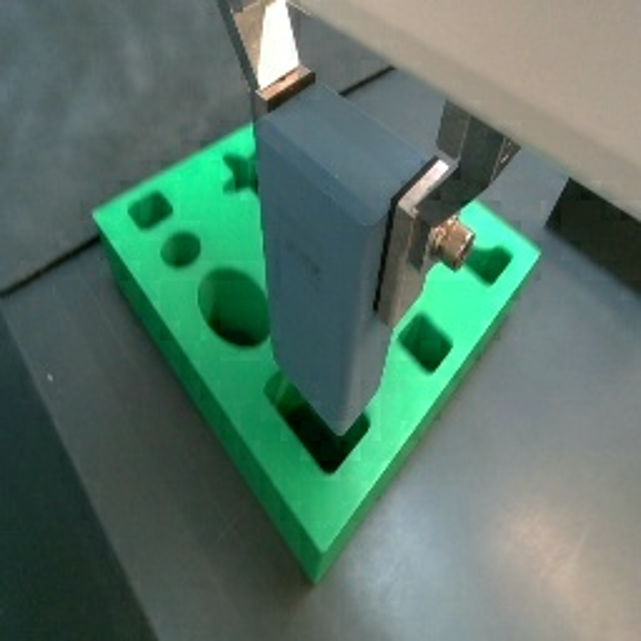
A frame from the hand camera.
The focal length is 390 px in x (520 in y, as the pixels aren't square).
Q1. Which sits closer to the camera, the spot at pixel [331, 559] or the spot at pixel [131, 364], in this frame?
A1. the spot at pixel [331, 559]

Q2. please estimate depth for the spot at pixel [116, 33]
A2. 12.5 inches

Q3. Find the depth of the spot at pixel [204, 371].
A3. 8.5 inches

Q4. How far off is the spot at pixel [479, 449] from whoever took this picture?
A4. 10.2 inches

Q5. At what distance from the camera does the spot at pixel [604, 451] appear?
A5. 10.4 inches

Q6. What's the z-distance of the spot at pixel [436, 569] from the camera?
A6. 8.7 inches

